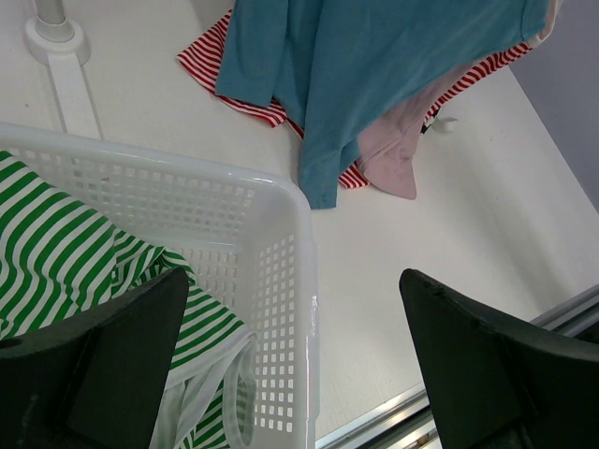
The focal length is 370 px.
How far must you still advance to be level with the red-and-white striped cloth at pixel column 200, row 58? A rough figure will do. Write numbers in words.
sixteen inches
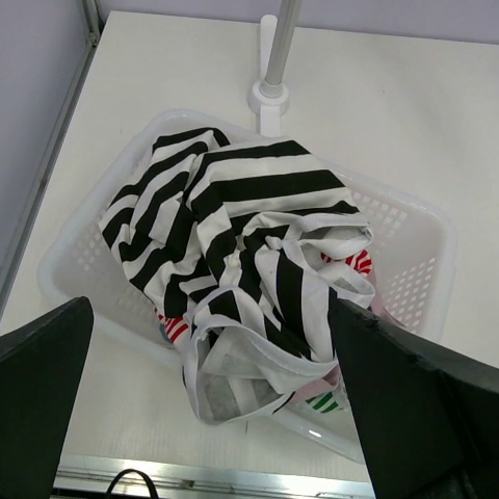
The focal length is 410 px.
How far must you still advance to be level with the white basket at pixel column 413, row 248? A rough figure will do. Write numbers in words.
eight inches
